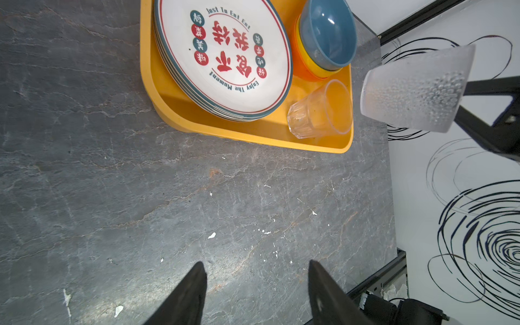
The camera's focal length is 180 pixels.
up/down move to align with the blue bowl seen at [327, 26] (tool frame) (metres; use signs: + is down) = -0.150
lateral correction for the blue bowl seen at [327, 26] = right
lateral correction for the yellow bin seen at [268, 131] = right
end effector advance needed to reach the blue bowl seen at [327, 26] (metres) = 0.329
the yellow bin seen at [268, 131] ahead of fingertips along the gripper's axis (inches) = 9.8
